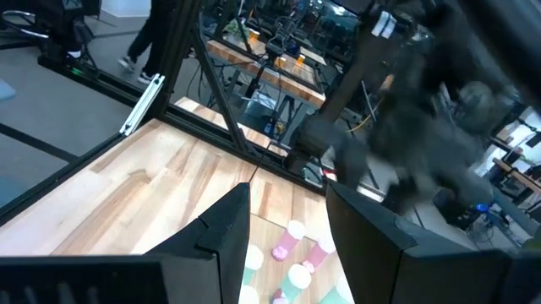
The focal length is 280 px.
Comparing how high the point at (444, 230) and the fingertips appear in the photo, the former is lower.
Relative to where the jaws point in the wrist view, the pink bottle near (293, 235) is 18.6 cm down.
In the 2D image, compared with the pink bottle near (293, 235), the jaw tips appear higher.
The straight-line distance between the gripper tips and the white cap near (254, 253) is 22.3 cm.
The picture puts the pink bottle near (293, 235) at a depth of 37.6 cm.
